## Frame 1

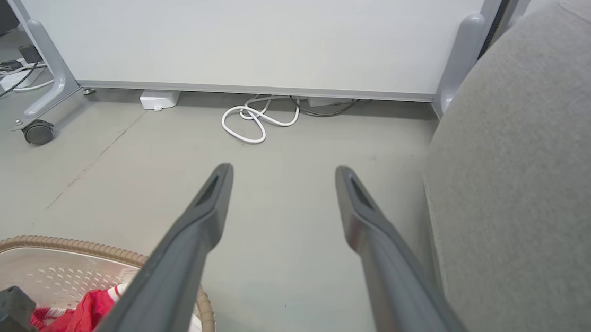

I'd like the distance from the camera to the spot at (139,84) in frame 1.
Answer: 654 mm
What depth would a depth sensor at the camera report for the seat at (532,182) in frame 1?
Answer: 157 mm
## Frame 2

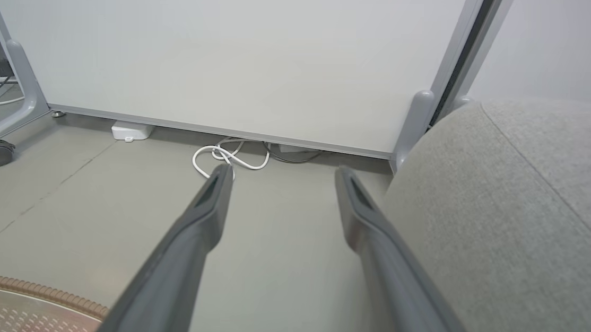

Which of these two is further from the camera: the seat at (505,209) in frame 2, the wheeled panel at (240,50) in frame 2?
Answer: the wheeled panel
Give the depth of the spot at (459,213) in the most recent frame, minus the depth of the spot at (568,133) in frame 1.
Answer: 55 mm
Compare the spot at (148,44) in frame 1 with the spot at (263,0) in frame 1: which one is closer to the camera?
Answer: the spot at (263,0) in frame 1
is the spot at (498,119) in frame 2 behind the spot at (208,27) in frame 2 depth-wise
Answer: no
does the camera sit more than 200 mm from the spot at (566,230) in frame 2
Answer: no
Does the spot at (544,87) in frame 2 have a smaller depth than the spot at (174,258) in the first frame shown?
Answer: no
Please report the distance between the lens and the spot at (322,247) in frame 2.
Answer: 501 mm
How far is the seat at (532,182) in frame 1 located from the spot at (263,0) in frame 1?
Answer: 494 mm
